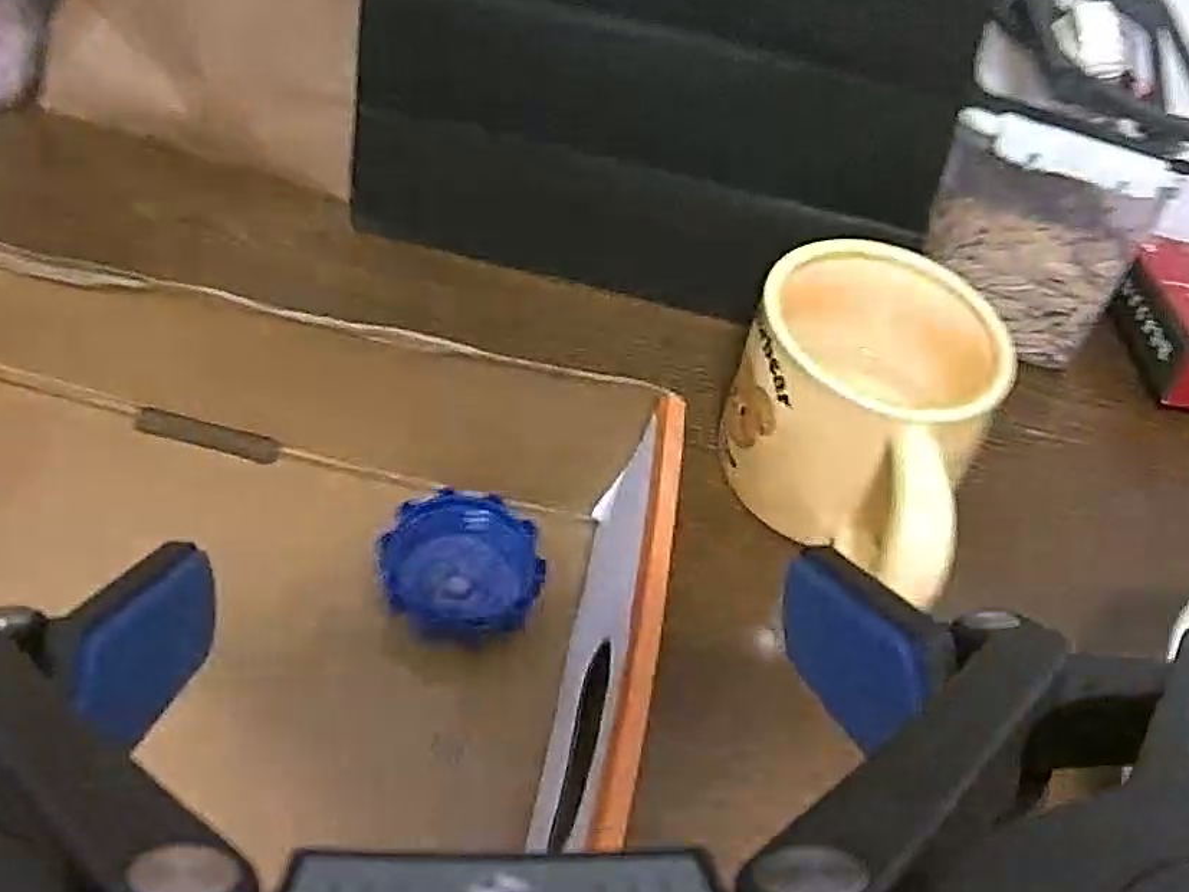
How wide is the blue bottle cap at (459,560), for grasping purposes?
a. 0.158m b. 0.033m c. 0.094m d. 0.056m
d.
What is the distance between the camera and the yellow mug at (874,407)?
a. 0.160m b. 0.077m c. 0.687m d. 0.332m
d.
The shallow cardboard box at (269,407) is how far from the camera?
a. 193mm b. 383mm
b.
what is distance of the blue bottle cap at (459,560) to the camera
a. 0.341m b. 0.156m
a.
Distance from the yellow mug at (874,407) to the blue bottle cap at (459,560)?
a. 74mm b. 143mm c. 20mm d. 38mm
b.
